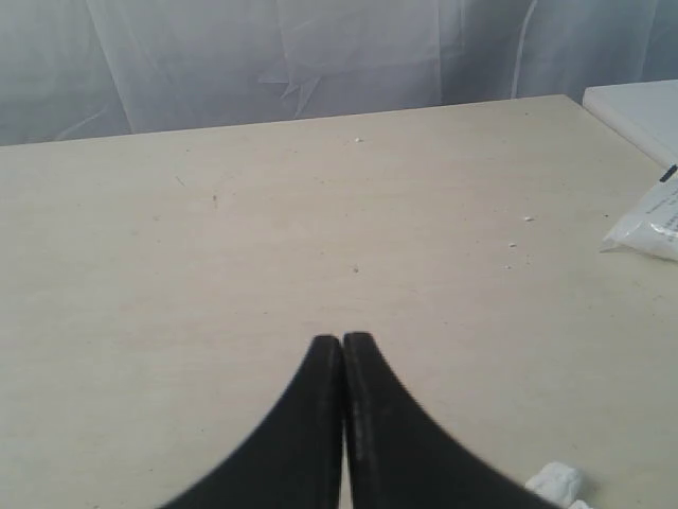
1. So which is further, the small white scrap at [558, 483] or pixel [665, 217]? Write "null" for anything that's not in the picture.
I think pixel [665, 217].
